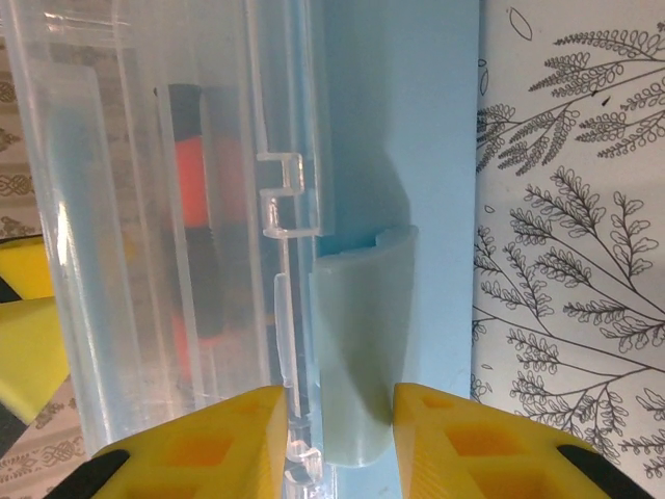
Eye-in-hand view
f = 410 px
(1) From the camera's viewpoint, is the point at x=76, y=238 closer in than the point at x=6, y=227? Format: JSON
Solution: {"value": true}
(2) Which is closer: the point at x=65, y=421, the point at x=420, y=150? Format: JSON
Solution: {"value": "point at x=420, y=150"}
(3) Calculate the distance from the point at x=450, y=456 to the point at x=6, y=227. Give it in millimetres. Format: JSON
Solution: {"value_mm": 752}
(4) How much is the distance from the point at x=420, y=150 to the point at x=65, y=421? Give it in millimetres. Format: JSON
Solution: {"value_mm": 747}
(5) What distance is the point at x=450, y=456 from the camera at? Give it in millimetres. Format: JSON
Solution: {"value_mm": 61}
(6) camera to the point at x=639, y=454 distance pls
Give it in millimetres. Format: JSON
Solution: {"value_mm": 113}
